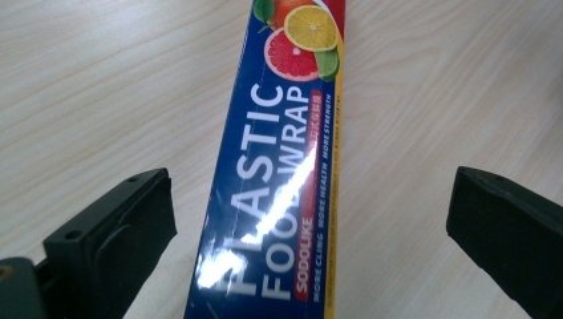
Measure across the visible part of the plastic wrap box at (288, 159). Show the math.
Physical size: about 4.8 cm
Edge pixels: (218, 157), (337, 162)
Apparent size = sqrt((337 - 218)^2 + (162 - 157)^2) = 119 px
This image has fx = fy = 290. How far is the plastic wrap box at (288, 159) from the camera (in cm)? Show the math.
Depth = focal length * physical size / apparent size = 290 * 4.8 / 119 = 11.7 cm
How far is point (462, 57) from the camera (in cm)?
23.1
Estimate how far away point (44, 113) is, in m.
0.160
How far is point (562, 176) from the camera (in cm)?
20.4
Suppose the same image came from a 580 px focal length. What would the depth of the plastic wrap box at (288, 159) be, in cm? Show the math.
Depth = focal length * physical size / apparent size = 580 * 4.8 / 119 = 23.4 cm
